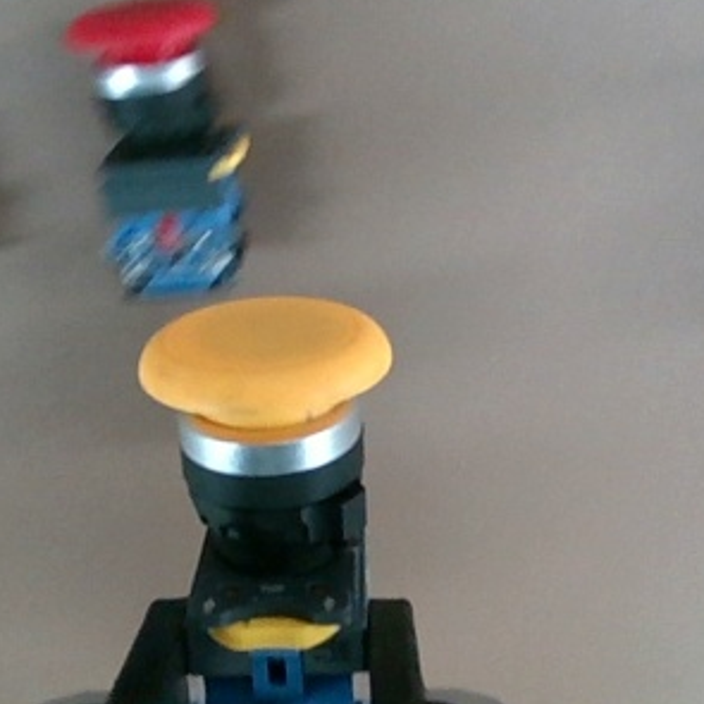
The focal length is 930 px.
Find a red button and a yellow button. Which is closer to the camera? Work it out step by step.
Red button: pixel (146, 32), depth: about 23.3 cm
Yellow button: pixel (273, 361), depth: about 14.2 cm
Depths: 14.2 < 23.3
Closer: yellow button
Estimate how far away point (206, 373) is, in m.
0.140
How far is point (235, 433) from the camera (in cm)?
14.0
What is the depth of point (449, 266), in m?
0.289
